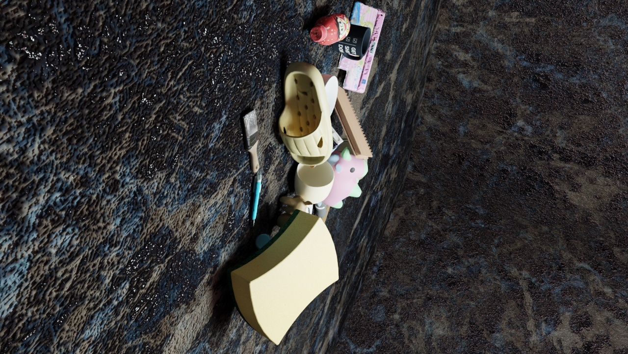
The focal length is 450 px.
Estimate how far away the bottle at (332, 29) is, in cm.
98.2
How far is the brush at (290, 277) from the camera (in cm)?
100.0
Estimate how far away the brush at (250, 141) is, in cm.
85.5
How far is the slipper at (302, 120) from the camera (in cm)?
94.4
